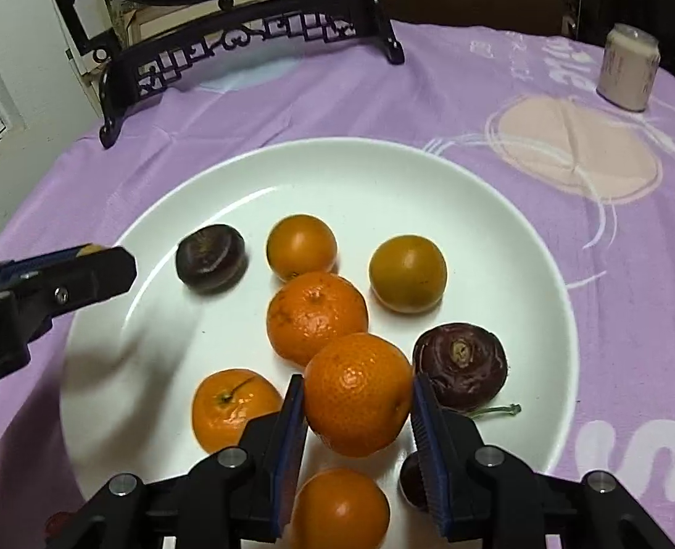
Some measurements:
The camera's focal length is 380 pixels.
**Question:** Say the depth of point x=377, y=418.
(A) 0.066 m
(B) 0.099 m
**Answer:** B

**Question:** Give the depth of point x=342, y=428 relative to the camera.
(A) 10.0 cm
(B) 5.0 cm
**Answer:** A

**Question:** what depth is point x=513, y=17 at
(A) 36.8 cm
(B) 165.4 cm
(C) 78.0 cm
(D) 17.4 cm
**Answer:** C

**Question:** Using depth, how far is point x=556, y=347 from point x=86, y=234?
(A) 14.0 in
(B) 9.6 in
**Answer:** A

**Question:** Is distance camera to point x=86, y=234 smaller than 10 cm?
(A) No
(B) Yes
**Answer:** A

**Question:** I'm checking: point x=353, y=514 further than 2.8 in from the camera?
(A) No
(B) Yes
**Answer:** B

